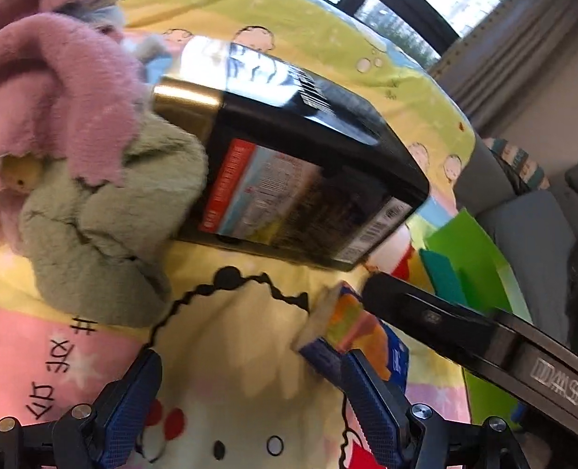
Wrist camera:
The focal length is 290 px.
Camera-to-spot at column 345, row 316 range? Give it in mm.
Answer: About 147 millimeters
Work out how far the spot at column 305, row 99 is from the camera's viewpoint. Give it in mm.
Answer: About 131 millimeters
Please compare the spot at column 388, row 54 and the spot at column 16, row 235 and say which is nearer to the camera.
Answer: The spot at column 16, row 235
